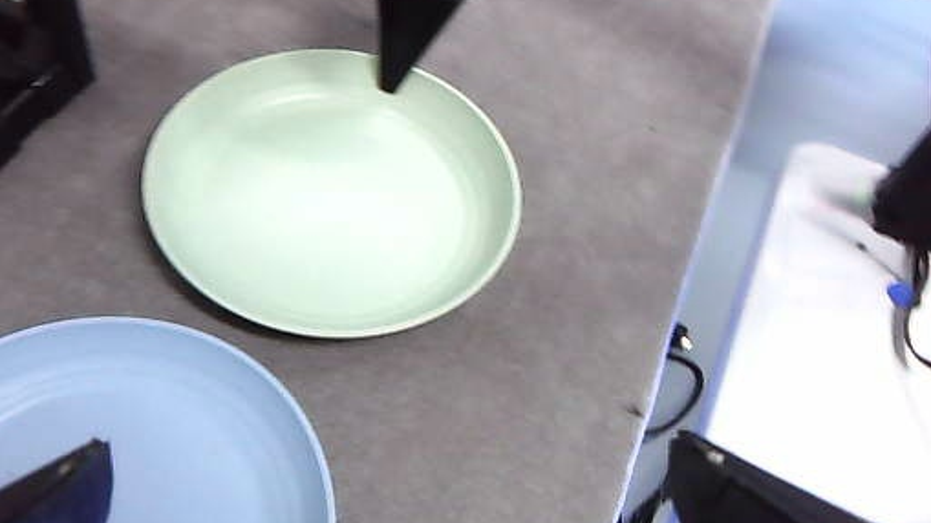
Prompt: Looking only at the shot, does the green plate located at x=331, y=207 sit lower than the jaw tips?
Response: No.

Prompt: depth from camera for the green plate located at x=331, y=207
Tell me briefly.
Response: 46.5 cm or so.

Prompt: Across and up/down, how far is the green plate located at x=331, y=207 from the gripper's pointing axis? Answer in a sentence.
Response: Move the gripper 3.4 cm left and 4.5 cm down.

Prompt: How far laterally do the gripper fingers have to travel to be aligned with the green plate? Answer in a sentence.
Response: That's 3.4 cm left.

